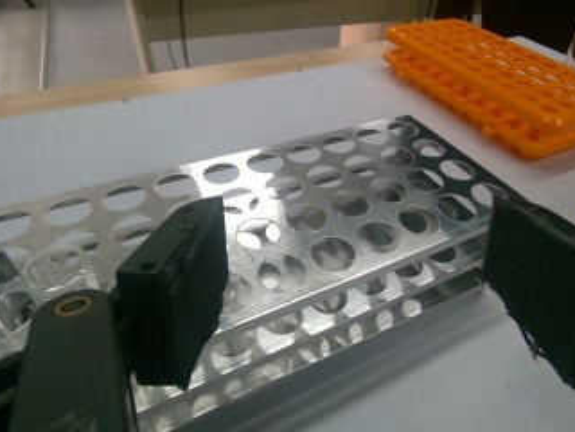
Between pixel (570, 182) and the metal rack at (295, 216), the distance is 0.280 m.
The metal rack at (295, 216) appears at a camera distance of 0.178 m.
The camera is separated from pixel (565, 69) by 0.378 m.
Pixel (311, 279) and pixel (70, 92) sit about 0.425 m from each other.
